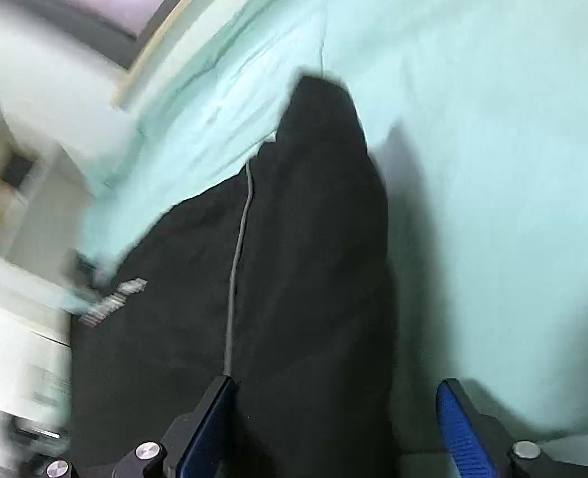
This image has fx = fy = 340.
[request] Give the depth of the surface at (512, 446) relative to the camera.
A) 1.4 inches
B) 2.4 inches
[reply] B
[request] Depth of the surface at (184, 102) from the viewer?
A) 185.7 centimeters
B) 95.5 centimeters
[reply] B
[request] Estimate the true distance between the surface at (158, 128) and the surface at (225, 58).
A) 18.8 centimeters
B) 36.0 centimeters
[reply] B
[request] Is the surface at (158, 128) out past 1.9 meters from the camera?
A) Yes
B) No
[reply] B
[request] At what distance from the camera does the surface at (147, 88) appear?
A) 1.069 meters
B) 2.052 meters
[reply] A
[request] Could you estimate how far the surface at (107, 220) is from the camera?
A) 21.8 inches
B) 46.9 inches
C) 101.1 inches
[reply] B
